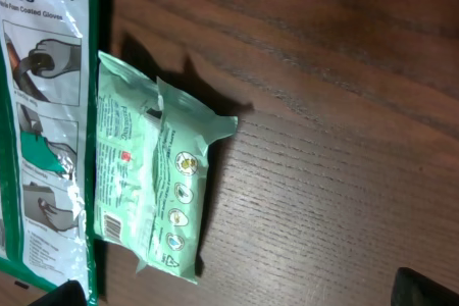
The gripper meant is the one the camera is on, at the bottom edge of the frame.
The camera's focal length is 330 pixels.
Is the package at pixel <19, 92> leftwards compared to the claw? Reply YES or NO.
YES
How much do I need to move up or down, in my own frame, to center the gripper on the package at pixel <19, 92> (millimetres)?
38 mm up
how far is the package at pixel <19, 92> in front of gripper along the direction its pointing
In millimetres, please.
roughly 133 mm
